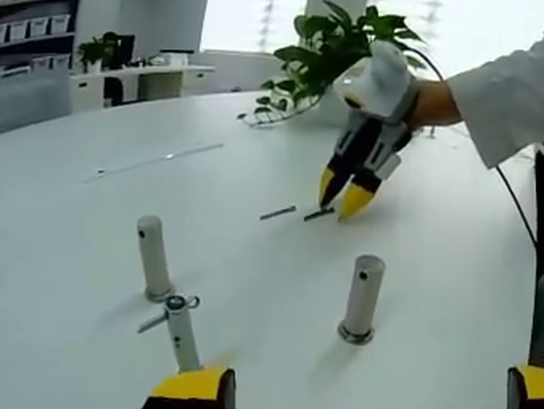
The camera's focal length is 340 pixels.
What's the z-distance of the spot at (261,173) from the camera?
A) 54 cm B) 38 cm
A)
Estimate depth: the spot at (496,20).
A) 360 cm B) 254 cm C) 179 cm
C)
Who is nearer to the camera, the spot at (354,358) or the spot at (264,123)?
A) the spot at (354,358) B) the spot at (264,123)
A)
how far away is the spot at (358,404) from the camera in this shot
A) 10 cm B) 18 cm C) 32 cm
B)
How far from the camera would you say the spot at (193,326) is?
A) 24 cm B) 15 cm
A)
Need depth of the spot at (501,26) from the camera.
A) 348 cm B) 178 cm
B)
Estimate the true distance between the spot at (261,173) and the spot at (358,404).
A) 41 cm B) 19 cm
A)
